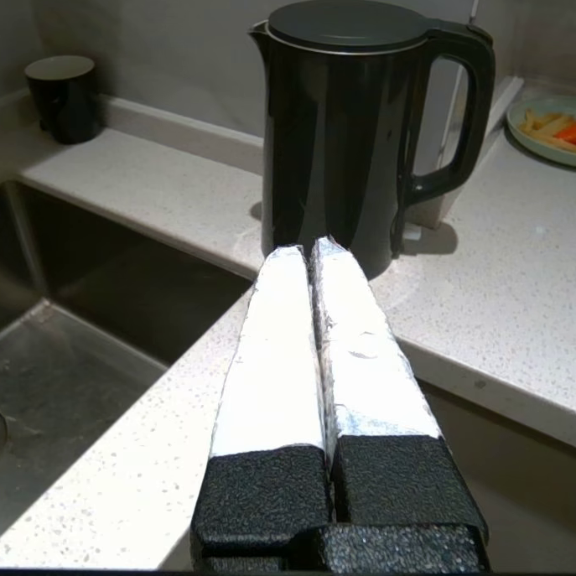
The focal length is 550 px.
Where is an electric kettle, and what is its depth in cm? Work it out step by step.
Position in the image: (341, 125)
Endpoints: (263, 143), (485, 130)
Apparent size = sqrt((485 - 263)^2 + (143 - 130)^2) = 222 px
Real size ≈ 19.2 cm
Distance = focal length * real size / apparent size = 550 * 19.2 / 222 = 47.6 cm
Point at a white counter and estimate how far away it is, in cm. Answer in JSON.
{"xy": [559, 301], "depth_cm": 51.7}
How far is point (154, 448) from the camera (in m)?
0.390
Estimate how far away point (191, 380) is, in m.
0.440
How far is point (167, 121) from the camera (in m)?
0.737
